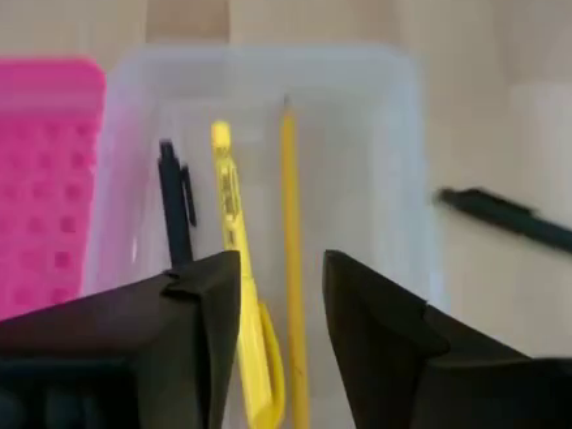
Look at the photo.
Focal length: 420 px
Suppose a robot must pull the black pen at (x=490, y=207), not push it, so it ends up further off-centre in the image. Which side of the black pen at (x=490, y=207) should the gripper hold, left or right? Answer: right
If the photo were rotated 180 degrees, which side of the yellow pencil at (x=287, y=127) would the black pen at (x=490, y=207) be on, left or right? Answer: left
